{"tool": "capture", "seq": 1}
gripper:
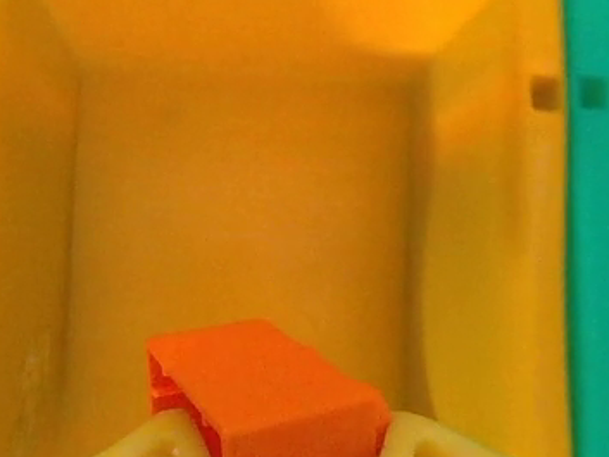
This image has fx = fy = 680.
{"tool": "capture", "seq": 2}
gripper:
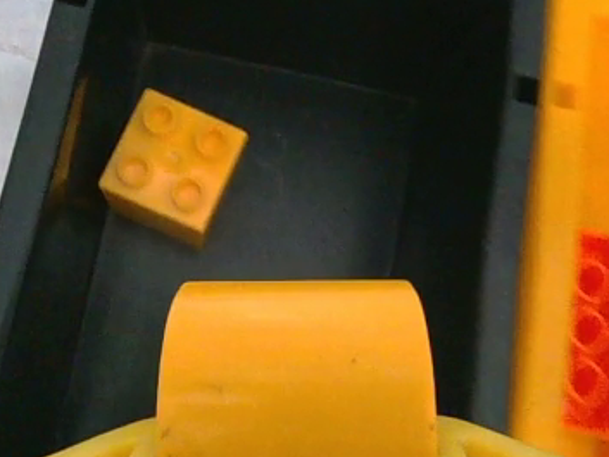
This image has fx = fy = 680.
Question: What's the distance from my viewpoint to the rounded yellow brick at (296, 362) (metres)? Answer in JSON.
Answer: {"answer_m": 0.076}

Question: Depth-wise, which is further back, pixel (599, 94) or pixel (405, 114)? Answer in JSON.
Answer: {"answer": "pixel (405, 114)"}

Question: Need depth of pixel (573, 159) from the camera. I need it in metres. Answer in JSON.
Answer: {"answer_m": 0.165}

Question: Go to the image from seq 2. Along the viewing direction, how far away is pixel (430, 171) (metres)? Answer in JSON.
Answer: {"answer_m": 0.214}

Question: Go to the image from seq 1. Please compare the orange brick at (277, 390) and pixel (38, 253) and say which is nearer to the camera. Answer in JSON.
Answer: {"answer": "orange brick at (277, 390)"}

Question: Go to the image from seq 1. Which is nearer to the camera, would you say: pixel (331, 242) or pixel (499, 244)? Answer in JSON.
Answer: {"answer": "pixel (499, 244)"}

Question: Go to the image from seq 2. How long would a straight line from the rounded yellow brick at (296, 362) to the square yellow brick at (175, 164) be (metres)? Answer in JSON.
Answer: {"answer_m": 0.125}

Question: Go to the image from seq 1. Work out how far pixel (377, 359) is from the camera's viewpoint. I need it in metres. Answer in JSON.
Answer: {"answer_m": 0.201}

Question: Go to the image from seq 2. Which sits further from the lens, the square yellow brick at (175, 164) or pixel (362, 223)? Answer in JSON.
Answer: {"answer": "pixel (362, 223)"}

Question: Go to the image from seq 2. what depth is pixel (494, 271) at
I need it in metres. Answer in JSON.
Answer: {"answer_m": 0.159}

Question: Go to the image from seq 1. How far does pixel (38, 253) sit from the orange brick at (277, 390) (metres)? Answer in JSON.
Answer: {"answer_m": 0.093}

